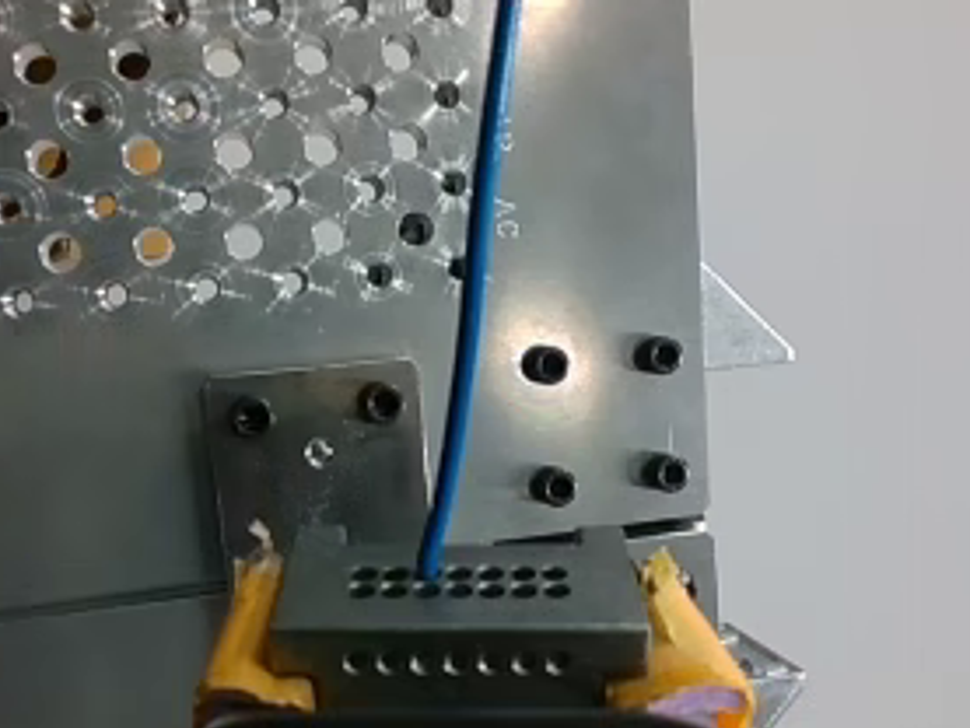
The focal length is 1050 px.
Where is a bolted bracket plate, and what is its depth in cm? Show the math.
Location: (309, 481)
Opposite edges: (207, 470), (426, 450)
Apparent size = √((426 - 207)² + (470 - 450)²) = 220 px
Physical size ≈ 5.1 cm
Distance = focal length · physical size / apparent size = 1050 · 5.1 / 220 = 24.3 cm
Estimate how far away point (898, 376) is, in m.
0.320
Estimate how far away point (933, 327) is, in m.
0.320
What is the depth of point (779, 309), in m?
0.306
